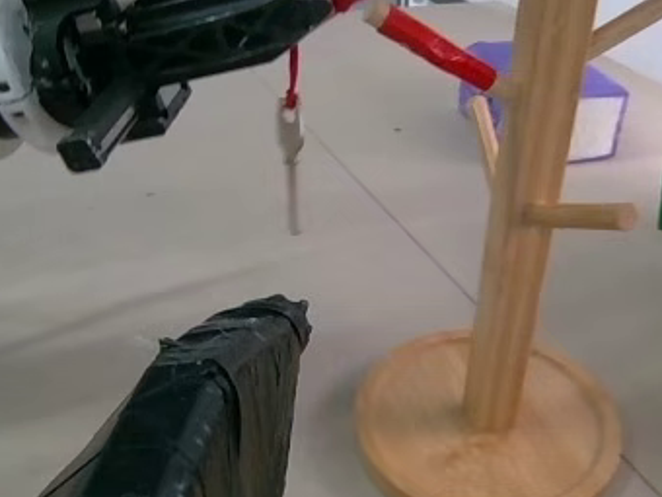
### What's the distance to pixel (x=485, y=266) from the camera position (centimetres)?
Approx. 31.1 cm.

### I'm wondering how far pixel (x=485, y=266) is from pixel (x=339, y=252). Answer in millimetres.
Approx. 189 mm.

